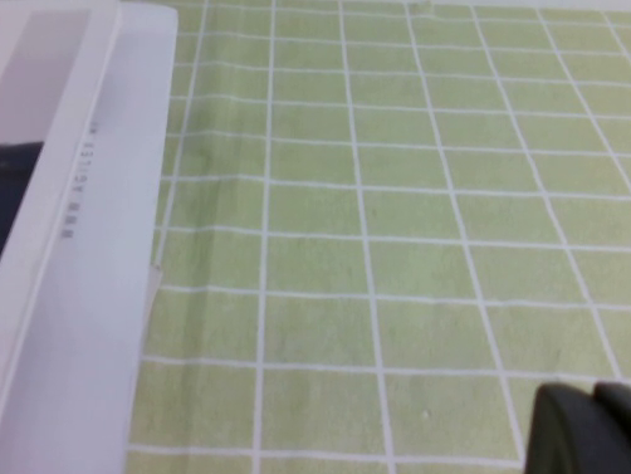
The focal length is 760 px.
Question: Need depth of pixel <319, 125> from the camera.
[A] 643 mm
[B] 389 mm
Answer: B

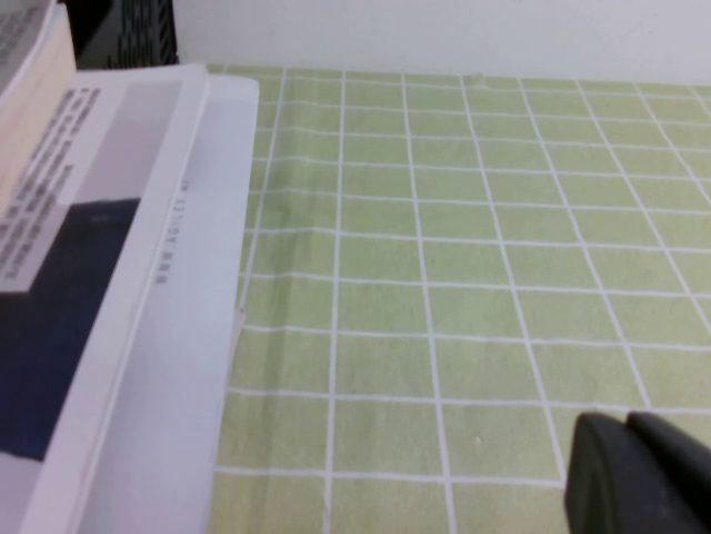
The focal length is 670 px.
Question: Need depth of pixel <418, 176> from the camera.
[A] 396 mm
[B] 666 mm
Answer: A

